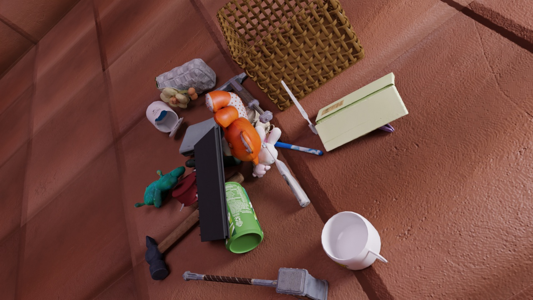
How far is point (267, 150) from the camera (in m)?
0.90
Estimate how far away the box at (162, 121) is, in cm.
117.7
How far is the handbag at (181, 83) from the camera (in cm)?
117.1
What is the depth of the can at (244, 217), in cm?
84.5
